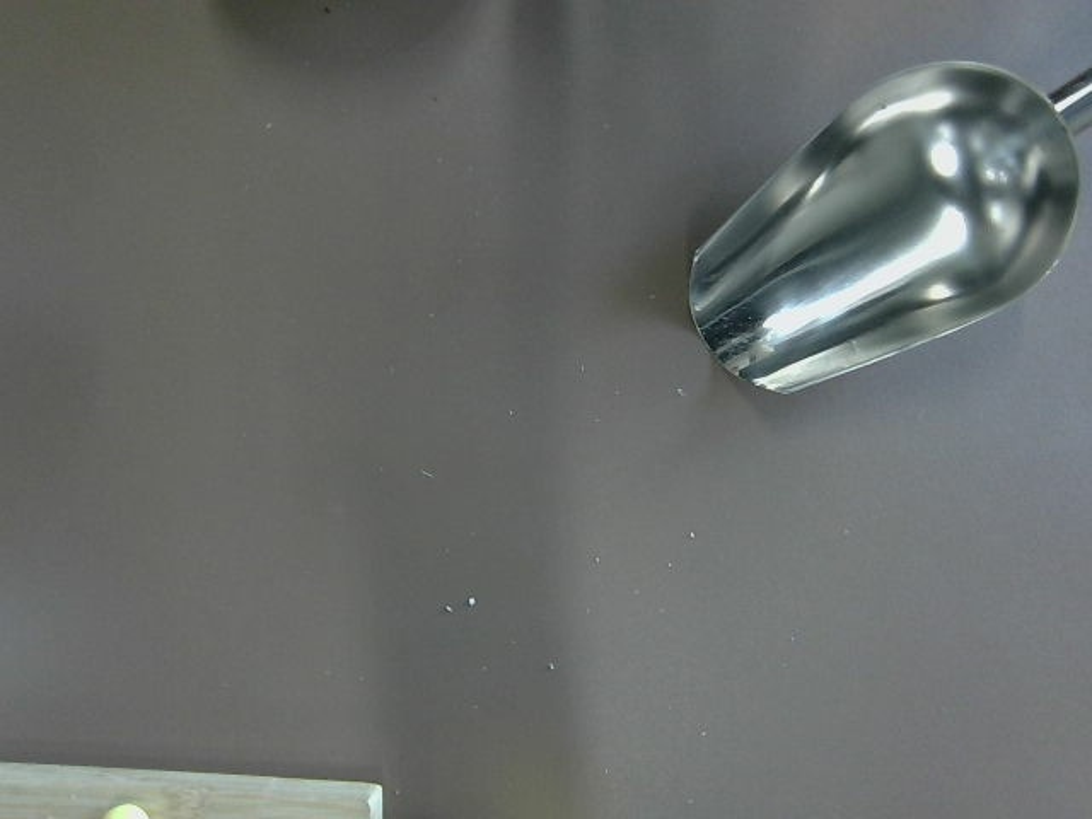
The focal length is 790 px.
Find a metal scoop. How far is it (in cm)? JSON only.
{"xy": [888, 224], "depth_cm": 31.0}
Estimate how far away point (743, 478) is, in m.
0.343
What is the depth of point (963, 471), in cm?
33.4
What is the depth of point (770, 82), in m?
0.341
